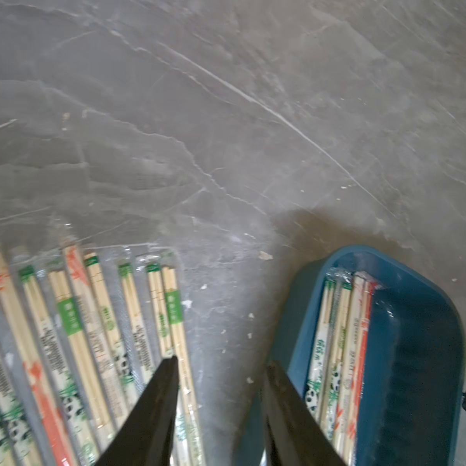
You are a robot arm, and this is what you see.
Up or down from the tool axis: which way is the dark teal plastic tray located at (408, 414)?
down
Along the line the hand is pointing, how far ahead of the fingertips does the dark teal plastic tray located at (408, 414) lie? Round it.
8 cm
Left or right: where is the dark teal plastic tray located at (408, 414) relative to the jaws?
right
